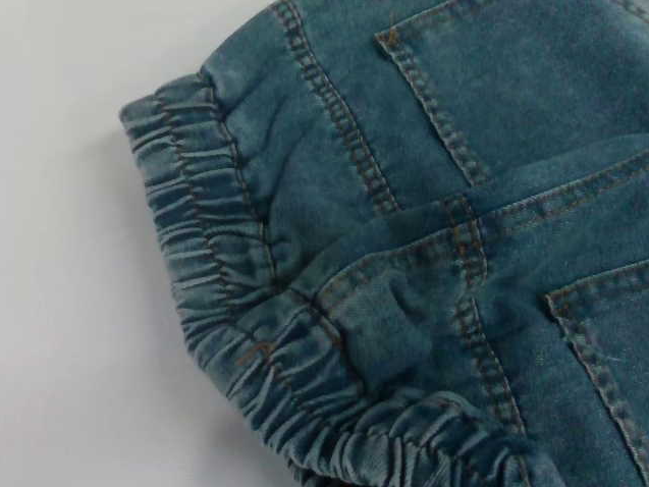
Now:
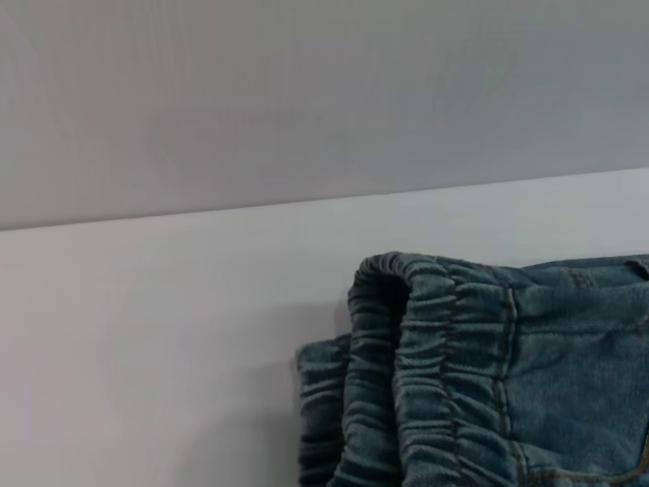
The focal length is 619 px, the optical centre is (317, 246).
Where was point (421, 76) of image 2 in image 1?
out of view
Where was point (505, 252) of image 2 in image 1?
out of view
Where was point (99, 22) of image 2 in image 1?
out of view
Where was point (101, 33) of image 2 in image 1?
out of view
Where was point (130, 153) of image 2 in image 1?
out of view
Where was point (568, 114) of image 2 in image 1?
out of view
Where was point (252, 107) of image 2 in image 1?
out of view
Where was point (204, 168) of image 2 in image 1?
out of view
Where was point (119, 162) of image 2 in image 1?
out of view
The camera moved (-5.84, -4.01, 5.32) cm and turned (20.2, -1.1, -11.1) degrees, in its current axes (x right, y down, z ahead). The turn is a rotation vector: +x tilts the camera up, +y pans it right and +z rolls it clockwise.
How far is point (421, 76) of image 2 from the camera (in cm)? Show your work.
In image 1: out of view, so can't triangulate
Depth by eye ≈ 31.2 cm
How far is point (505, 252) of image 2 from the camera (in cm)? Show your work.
In image 1: out of view, so can't triangulate
Depth by eye ≈ 34.2 cm
